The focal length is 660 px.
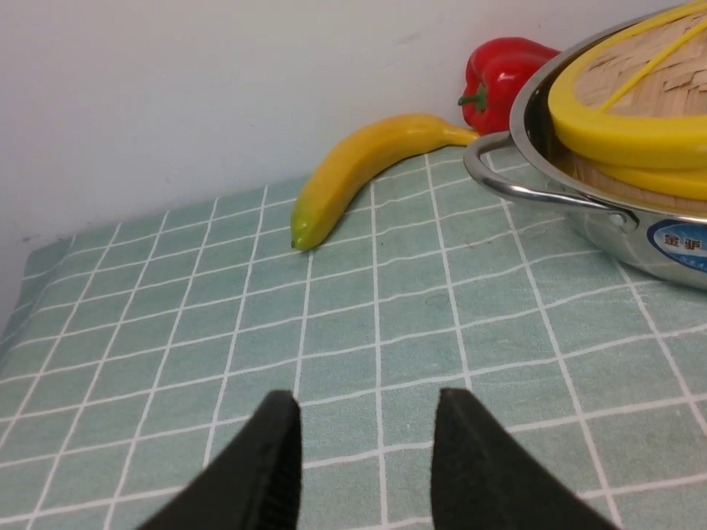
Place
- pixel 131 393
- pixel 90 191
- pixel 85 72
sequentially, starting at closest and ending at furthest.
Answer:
pixel 131 393, pixel 85 72, pixel 90 191

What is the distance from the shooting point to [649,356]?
0.323 metres

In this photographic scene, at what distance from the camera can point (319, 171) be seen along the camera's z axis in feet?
1.735

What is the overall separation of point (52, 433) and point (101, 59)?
1.022 ft

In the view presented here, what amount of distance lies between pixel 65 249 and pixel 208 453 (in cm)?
35.7

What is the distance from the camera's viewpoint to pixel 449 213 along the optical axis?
1.582 feet

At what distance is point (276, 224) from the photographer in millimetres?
546

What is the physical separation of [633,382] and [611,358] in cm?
1.9

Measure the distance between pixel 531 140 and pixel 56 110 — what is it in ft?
1.369

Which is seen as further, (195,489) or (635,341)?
(635,341)

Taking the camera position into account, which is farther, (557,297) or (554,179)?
(557,297)

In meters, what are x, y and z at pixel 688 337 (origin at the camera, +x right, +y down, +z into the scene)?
(0.163, 0.036, 0.326)

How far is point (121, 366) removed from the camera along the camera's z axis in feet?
1.462

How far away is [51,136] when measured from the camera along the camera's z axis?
23.42 inches

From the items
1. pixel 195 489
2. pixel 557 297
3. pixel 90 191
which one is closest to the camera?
pixel 195 489

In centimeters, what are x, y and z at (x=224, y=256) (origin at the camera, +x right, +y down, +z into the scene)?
(-10.2, -0.7, 52.7)

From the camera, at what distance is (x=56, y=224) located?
650 millimetres

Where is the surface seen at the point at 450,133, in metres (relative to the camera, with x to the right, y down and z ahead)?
(0.082, -0.112, 0.567)

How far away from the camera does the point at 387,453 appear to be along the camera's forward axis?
320 mm

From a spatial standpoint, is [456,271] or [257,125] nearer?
[456,271]

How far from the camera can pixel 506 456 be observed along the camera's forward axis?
0.090 m

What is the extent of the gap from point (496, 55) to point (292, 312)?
261mm

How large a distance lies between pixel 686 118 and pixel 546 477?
0.265 metres
